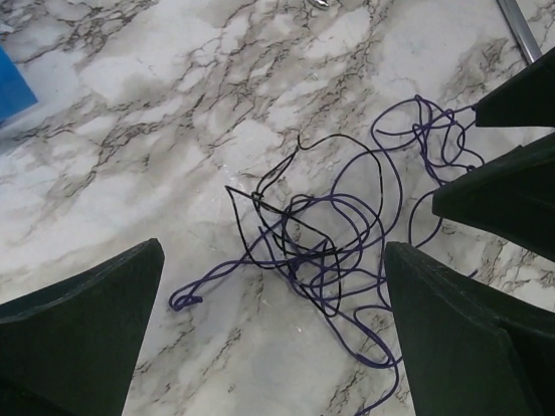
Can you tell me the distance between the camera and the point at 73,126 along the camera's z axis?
0.766ft

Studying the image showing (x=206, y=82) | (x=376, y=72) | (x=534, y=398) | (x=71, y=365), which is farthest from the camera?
(x=376, y=72)

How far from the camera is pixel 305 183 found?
26.5 centimetres

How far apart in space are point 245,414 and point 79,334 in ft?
0.533

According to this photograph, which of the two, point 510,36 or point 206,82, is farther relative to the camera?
point 510,36

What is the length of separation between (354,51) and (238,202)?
0.503 ft

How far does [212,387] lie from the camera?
223 mm

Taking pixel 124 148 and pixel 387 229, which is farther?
pixel 387 229

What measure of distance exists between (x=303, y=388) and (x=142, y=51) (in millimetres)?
234

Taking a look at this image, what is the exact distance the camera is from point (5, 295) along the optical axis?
8.13 inches

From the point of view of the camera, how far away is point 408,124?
0.984 feet

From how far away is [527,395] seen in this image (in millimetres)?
62

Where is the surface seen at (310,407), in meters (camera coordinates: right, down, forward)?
(0.020, 0.119, 0.234)

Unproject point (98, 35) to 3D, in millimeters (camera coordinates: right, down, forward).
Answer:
(-113, -109, 249)

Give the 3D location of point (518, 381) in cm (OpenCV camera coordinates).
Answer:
(4.0, 2.9, 6.4)

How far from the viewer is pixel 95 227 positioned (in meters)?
0.225

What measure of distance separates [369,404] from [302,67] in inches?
9.14

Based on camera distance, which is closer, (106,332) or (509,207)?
(106,332)

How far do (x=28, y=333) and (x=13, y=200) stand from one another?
17.5 cm

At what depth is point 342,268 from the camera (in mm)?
259

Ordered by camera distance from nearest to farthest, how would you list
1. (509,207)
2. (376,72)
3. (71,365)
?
(71,365) → (509,207) → (376,72)

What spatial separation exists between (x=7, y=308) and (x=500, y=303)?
0.107 metres

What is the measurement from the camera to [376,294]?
0.859 ft
